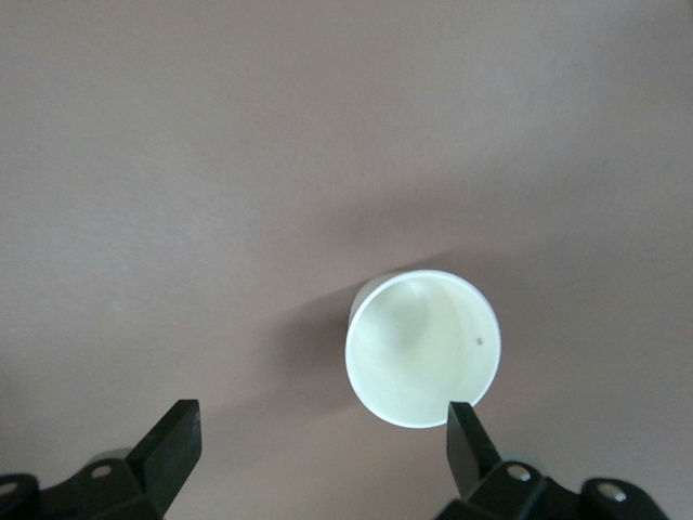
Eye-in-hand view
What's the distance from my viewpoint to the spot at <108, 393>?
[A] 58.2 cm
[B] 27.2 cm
B
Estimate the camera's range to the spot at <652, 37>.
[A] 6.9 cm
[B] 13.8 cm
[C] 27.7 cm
C
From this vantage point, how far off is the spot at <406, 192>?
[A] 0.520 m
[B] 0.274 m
B
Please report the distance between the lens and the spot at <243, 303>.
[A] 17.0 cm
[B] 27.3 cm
B
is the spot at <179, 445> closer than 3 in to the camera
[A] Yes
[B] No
B
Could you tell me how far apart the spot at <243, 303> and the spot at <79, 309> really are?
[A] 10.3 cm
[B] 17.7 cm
A
